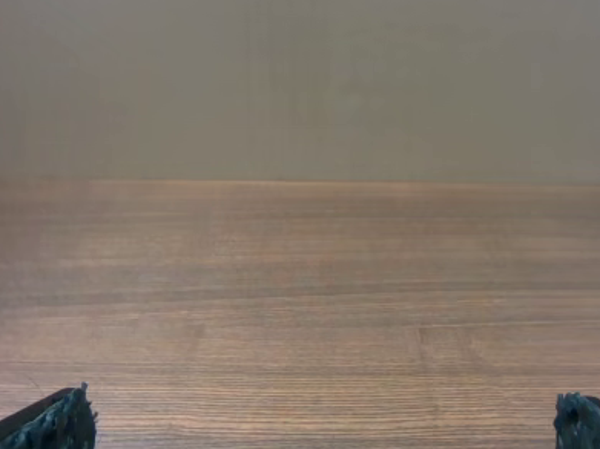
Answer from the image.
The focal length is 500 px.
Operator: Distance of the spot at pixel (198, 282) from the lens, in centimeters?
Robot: Roughly 44.0 cm from the viewpoint.
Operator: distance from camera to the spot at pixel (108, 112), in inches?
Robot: Around 23.9 in.
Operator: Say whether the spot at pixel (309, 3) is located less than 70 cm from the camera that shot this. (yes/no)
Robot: Yes.
